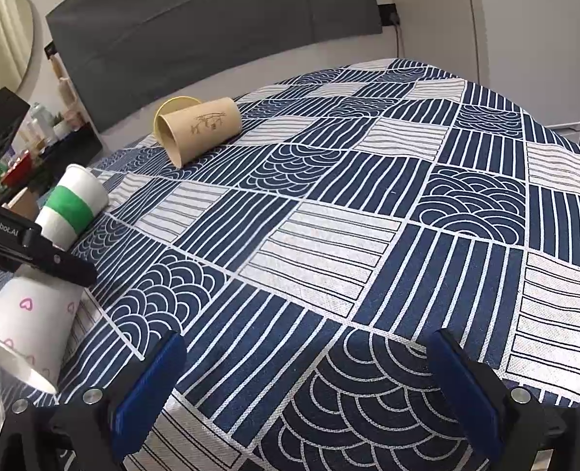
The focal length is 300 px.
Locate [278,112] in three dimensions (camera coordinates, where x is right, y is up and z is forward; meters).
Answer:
(-0.017, 0.169, 0.386)

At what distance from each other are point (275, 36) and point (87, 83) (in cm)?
73.0

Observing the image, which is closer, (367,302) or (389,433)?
(389,433)

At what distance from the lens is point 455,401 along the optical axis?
7.6 cm

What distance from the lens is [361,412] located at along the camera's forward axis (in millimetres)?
96

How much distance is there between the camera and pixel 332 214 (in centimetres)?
19.1

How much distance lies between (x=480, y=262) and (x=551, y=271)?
0.141 ft

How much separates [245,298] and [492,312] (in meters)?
0.12

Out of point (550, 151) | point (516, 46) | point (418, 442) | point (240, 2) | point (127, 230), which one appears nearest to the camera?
point (418, 442)

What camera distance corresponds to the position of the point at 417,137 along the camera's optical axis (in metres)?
0.24

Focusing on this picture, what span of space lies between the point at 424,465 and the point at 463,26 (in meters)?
0.84

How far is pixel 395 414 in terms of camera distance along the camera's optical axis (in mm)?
92

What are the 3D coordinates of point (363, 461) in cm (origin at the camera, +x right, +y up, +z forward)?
(2.5, -8.0, 8.2)

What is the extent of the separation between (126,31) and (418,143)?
1082 mm

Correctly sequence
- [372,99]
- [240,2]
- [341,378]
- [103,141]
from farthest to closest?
[103,141], [240,2], [372,99], [341,378]

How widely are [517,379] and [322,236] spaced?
131 millimetres

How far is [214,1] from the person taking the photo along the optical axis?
0.75 metres

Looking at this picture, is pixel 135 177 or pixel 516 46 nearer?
pixel 135 177

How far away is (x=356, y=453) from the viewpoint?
0.09 meters

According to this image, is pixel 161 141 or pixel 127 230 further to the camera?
pixel 161 141

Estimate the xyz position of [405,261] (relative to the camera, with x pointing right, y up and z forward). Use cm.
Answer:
(5.9, -1.3, 14.6)

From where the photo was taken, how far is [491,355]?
0.10 meters

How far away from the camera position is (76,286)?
168mm
